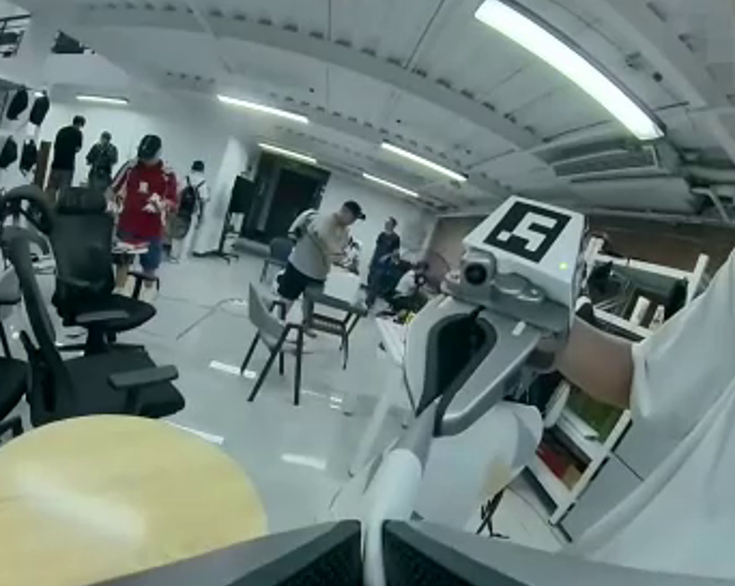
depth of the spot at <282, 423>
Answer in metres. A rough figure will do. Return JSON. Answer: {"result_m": 2.1}
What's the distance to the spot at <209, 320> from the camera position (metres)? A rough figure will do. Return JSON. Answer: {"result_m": 3.4}
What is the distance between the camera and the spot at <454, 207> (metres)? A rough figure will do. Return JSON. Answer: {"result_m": 5.7}
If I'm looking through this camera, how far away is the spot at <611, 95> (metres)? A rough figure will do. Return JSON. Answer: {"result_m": 1.5}
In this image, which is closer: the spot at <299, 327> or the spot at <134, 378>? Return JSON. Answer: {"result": "spot at <134, 378>"}
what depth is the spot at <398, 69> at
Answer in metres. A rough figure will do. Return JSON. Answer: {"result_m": 3.0}
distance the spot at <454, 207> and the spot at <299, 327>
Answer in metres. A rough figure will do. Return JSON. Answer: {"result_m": 4.5}
